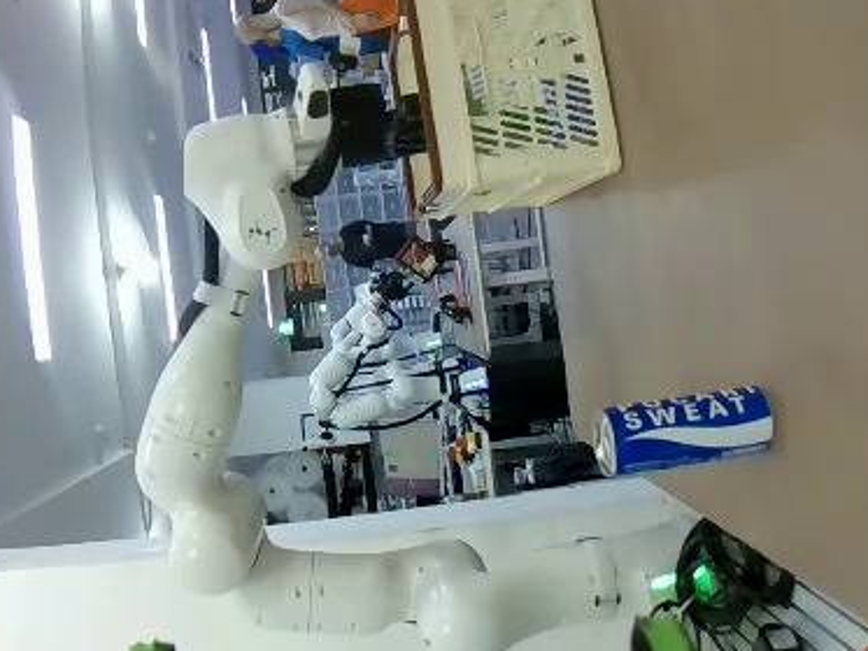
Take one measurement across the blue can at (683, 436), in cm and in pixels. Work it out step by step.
Physical size ≈ 4.6 cm
Endpoints: (678, 398), (688, 463)
Apparent size = sqrt((688 - 678)^2 + (463 - 398)^2) = 66 px
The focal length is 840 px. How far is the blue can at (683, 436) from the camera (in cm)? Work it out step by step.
Depth = focal length * physical size / apparent size = 840 * 4.6 / 66 = 58.5 cm
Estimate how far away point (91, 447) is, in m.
3.904
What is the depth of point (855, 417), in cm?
42.8
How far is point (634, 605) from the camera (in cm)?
100.3
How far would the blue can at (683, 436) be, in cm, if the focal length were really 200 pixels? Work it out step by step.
Depth = focal length * physical size / apparent size = 200 * 4.6 / 66 = 13.9 cm
